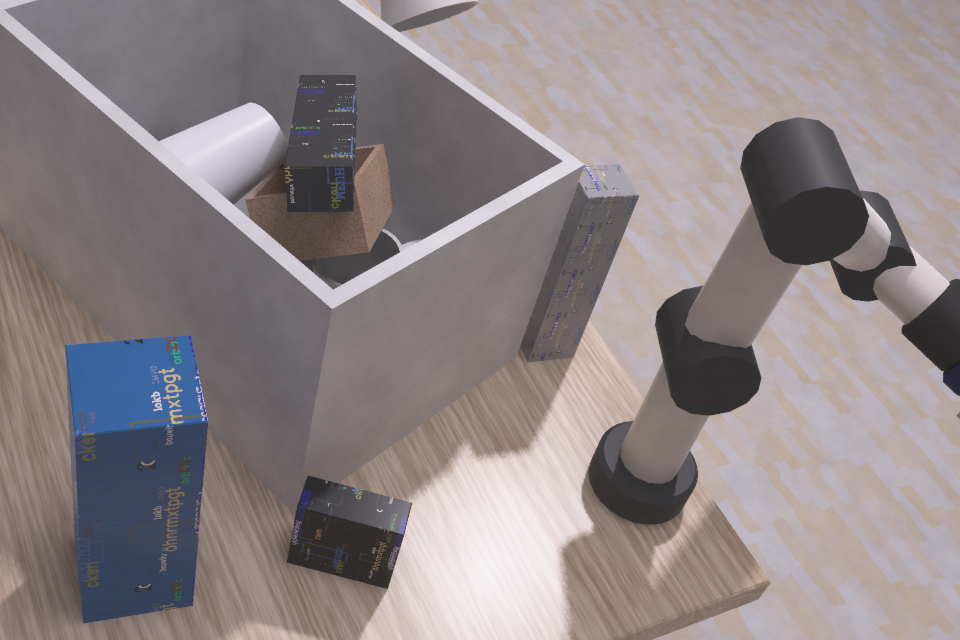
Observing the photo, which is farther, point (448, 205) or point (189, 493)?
point (448, 205)

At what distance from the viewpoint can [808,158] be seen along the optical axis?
70.9cm

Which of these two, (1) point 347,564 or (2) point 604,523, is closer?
(1) point 347,564

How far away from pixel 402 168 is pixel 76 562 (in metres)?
0.42

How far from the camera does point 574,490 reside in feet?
3.07

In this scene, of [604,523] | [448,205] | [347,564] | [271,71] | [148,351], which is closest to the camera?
[148,351]

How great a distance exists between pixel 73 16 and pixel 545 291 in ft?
1.43

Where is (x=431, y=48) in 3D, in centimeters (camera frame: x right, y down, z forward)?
(-12.0, -67.1, 285.7)

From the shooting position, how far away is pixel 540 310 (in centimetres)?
99.0

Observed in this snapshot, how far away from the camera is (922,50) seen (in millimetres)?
3429

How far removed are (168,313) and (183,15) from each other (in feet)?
0.95

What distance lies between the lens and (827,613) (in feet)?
6.31

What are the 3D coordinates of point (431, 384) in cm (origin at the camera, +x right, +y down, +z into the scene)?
(-3.8, 5.1, 91.2)

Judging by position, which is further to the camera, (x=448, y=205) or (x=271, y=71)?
(x=271, y=71)

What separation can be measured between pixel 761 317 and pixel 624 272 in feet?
5.39

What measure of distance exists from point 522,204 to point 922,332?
1.197 feet

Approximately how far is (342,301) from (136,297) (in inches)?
9.54

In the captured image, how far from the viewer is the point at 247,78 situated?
1.09 m

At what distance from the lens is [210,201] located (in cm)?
75.4

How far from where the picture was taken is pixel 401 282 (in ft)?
2.50

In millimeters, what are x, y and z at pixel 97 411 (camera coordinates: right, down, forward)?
(-212, 51, 642)

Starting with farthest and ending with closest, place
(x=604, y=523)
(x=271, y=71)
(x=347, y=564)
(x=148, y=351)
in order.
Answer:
(x=271, y=71), (x=604, y=523), (x=347, y=564), (x=148, y=351)

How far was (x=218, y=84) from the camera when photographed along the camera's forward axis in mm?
1079
